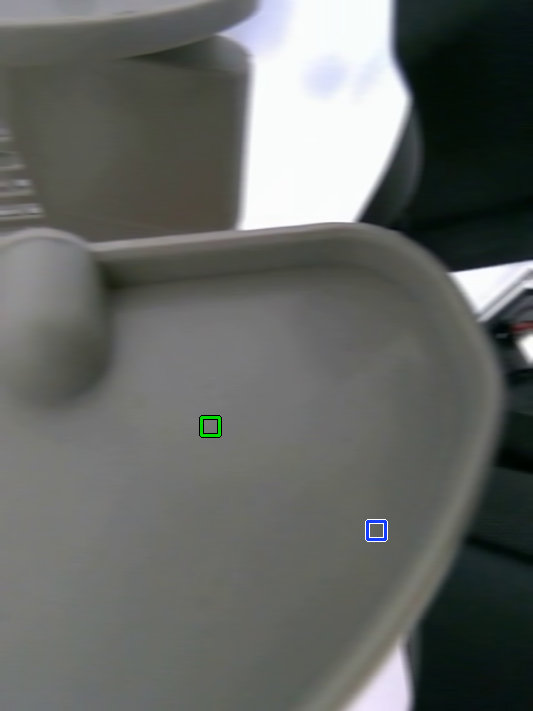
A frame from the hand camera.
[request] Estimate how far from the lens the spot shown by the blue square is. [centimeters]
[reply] Approximately 6.7 cm
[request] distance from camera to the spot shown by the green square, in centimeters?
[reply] Approximately 7.4 cm
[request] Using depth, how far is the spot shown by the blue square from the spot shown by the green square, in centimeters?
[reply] Approximately 3.1 cm
